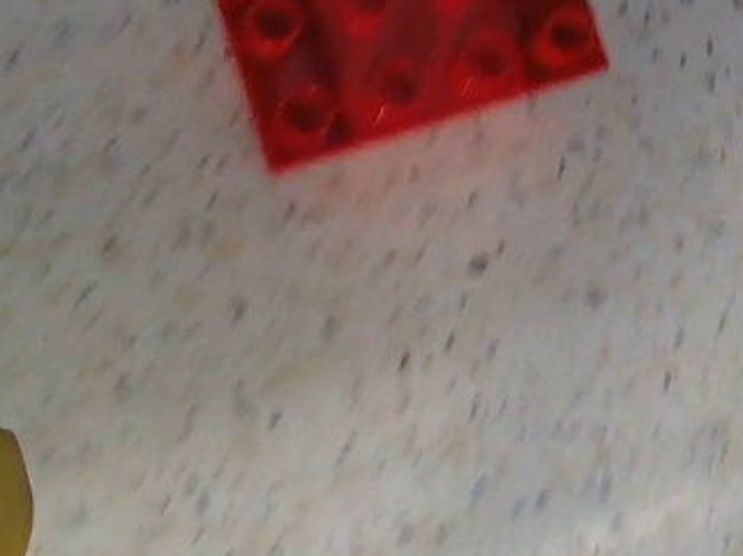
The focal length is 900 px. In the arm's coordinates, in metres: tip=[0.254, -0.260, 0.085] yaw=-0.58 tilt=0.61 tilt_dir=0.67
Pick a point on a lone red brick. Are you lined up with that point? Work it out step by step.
Lone red brick: at (414, 38)
Going straight down, the gripper lands at: (312, 380)
Gap right in the image ≈ 0.015 m
Gap up in the image ≈ 0.060 m
Image right, in the arm's axes = (cos(yaw), sin(yaw)) = (cos(-0.58), sin(-0.58)) = (0.836, -0.548)
Image up, in the arm's axes = (-sin(yaw), cos(yaw)) = (0.548, 0.836)
Move = gap right · image right + gap up · image up = 0.015 · (0.836, -0.548) + 0.060 · (0.548, 0.836) = (0.045, 0.042) m
Goal = tip + move = (0.254, -0.260) + (0.045, 0.042) = (0.299, -0.218) m
Length of the move = √(0.045² + 0.042²) = 0.062 m
Lined up (within 0.02 m)? 0.062 ≥ 0.02, so no
